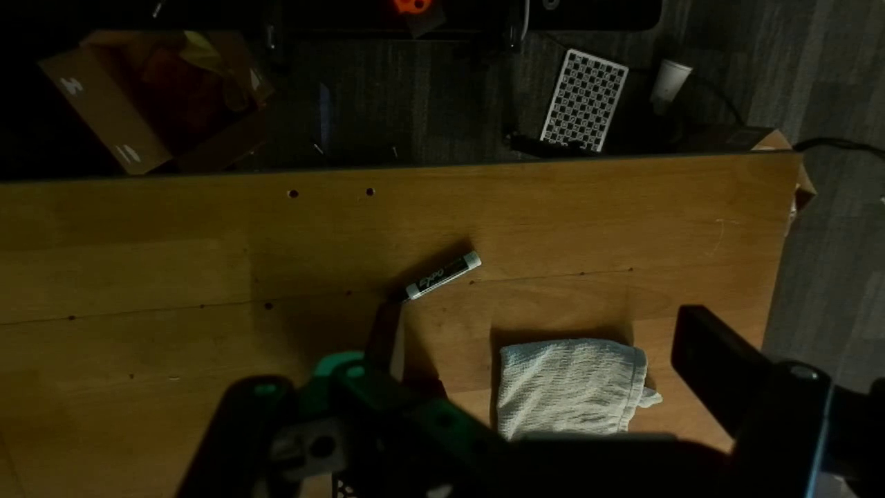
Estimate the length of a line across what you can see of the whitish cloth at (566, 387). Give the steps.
Physical size ≈ 19.3 cm
Edges: (499, 391), (643, 384)
Apparent size = √((643 - 499)² + (391 - 384)²) = 144 px
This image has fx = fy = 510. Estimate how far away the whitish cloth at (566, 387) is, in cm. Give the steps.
Depth = focal length × physical size / apparent size = 510 × 19.3 / 144 = 68.4 cm
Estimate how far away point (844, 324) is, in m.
1.984
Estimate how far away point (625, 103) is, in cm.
152.8
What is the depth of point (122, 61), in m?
1.166
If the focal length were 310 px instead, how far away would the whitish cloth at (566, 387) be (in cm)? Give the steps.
Depth = focal length × physical size / apparent size = 310 × 19.3 / 144 = 41.5 cm
